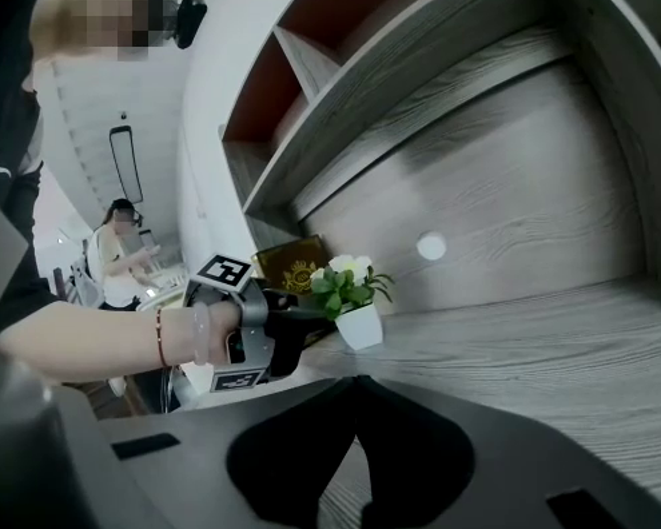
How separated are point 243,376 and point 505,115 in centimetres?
42.8

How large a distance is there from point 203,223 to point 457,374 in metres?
1.78

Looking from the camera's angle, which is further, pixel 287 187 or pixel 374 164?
pixel 287 187

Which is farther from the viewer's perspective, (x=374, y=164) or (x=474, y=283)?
(x=374, y=164)

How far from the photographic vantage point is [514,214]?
0.642ft

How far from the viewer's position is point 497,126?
0.18 metres

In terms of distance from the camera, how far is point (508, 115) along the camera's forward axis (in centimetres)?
16.2

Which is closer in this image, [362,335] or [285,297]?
[285,297]

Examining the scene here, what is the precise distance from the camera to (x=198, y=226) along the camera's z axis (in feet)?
5.46

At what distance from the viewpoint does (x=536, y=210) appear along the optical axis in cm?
17.3

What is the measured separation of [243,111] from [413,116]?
14.81 inches

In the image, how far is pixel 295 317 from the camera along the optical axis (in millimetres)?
261

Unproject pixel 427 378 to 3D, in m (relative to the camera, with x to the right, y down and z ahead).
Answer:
(0.097, 0.116, 0.171)

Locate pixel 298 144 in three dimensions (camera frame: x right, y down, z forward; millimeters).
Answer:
(-51, -181, 285)

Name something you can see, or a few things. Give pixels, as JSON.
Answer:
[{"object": "person", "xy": [127, 246]}]

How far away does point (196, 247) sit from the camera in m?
2.03

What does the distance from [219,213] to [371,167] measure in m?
1.02

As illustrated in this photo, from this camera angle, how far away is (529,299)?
19.2 cm
